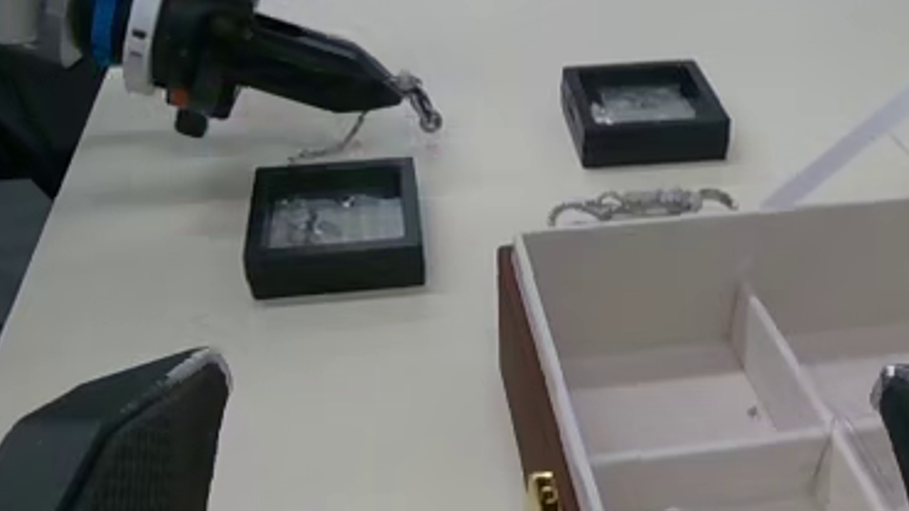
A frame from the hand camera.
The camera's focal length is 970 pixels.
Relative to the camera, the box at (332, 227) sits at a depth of 40 cm.
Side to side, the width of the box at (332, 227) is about 7 cm.
